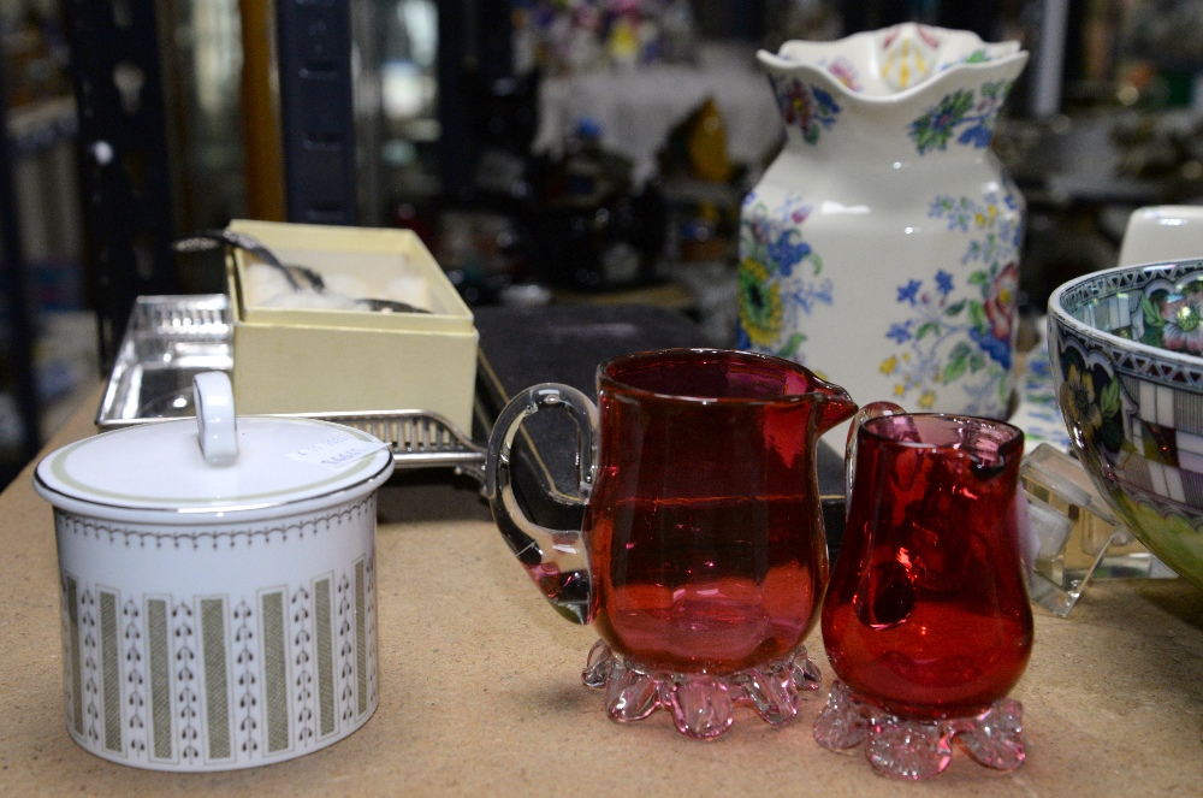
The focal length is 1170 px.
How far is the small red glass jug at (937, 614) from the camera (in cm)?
40.4
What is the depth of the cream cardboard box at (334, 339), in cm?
62.2
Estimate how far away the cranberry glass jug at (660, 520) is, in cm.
41.7
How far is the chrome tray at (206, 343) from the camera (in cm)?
74.4
